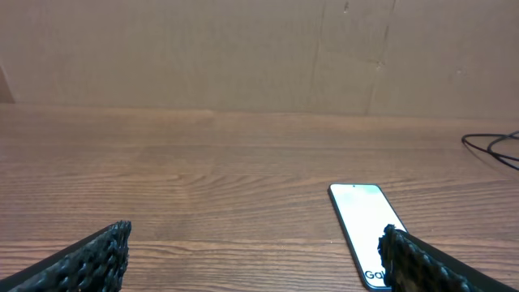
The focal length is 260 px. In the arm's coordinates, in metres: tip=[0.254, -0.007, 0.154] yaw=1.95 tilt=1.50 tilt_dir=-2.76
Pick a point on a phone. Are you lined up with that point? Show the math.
Phone: at (365, 211)
Spot straight below the gripper: below the image
Error right in the image ≈ 0.148 m
Error up in the image ≈ 0.187 m
Image right, in the arm's axes = (cos(yaw), sin(yaw)) = (cos(1.95), sin(1.95)) = (-0.370, 0.929)
Image up, in the arm's axes = (-sin(yaw), cos(yaw)) = (-0.929, -0.370)
Move = error right × image right + error up × image up = 0.148 × (-0.370, 0.929) + 0.187 × (-0.929, -0.370) = (-0.228, 0.068) m
Goal = tip + move = (0.254, -0.007) + (-0.228, 0.068) = (0.026, 0.061) m
Distance to move = √((-0.228)² + 0.068²) = 0.238 m
Lined up (within 0.02 m)? 0.238 ≥ 0.02, so no
